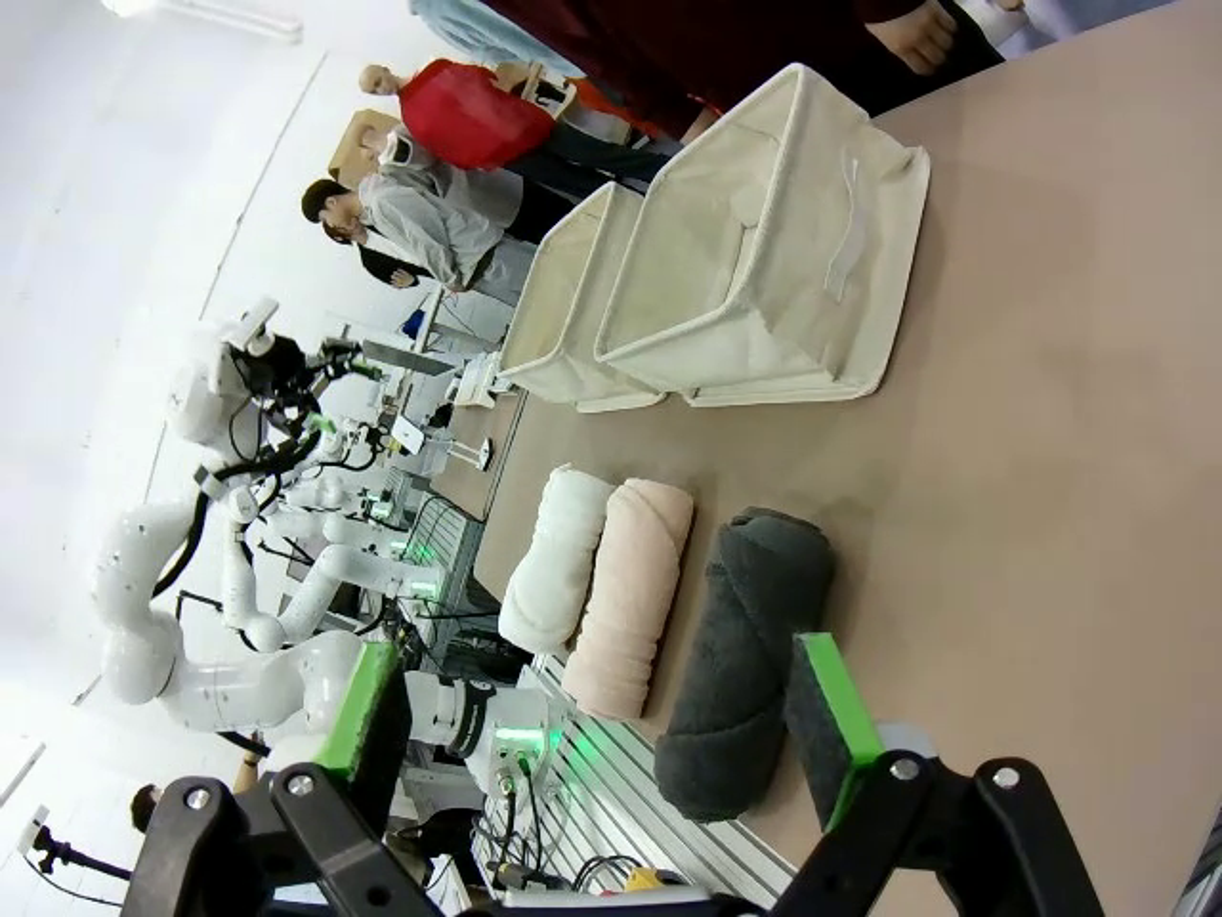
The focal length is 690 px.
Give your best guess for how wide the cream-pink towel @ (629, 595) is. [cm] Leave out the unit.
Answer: 7
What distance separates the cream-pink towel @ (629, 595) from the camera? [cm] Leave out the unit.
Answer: 59
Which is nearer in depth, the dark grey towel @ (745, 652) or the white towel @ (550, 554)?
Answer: dark grey towel
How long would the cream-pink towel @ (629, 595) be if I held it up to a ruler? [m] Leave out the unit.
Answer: 0.21
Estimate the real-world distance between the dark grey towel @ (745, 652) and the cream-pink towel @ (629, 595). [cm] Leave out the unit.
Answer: 19
